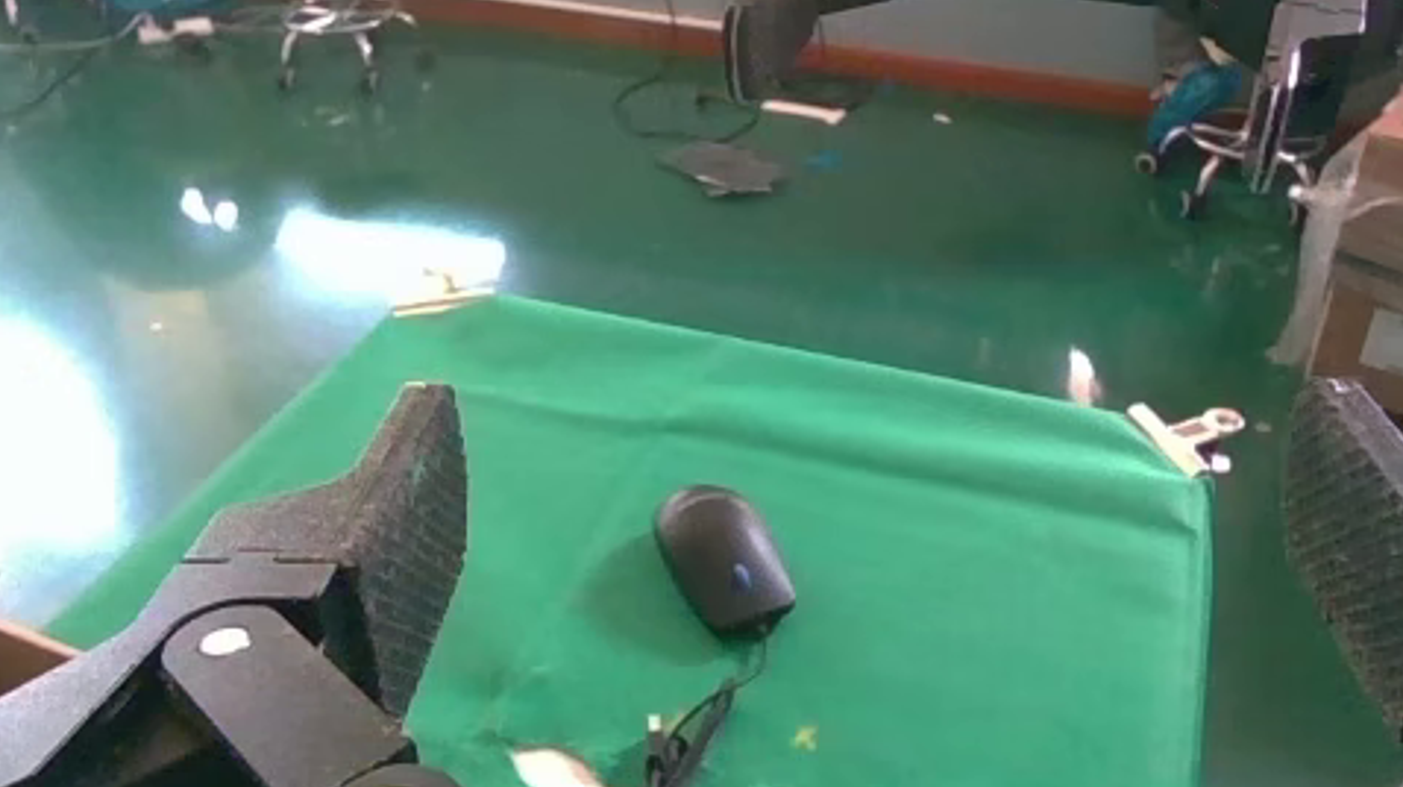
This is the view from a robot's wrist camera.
Query: Hey, how wide's the mouse? Roughly is fine.
Result: 6 cm.
Query: Let me know the length of the mouse. Roughly is fine.
Result: 9 cm.
